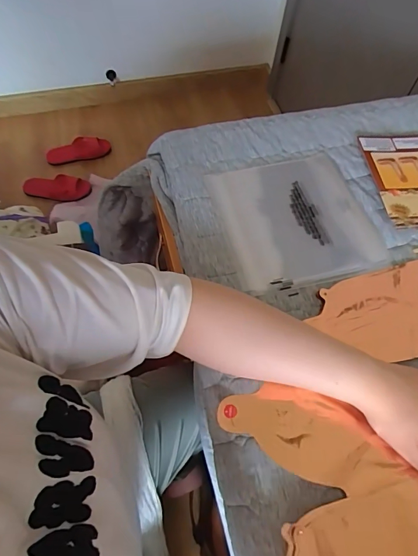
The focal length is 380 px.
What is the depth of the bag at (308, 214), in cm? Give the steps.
Edges: (238, 280), (384, 243)
Real size parallel to the image plane ≈ 21.8 cm
Size in the image = √((384 − 238)² + (280 − 243)²) = 151 px
Distance from the camera = focal length × real size / size in the image = 380 × 21.8 / 151 = 54.9 cm
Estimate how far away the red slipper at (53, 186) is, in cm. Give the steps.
Edges: (24, 181), (90, 192)
Real size parallel to the image plane ≈ 25.5 cm
Size in the image = √((90 − 24)² + (192 − 181)²) = 67 px
Distance from the camera = focal length × real size / size in the image = 380 × 25.5 / 67 = 144.6 cm
